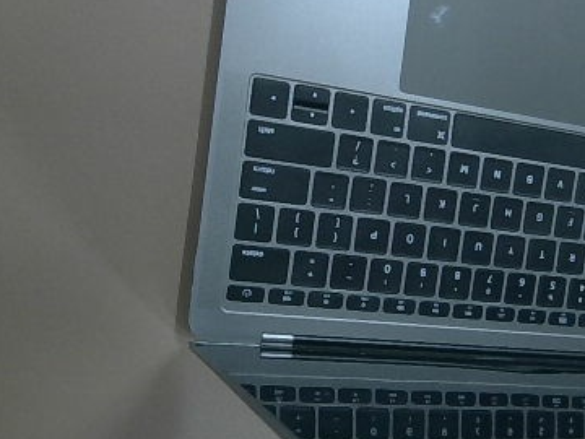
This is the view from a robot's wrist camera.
In camera coordinates, the surface at (x=381, y=113) has a depth of 35.2 centimetres.
In camera coordinates, the surface at (x=421, y=62) has a depth of 35.6 centimetres.
In camera coordinates, the surface at (x=398, y=325) has a depth of 36.3 centimetres.
In camera coordinates, the surface at (x=140, y=78) has a depth of 33.1 centimetres.
In camera coordinates, the surface at (x=402, y=262) has a depth of 36.1 centimetres.
In camera coordinates, the surface at (x=546, y=15) has a depth of 37.3 centimetres.
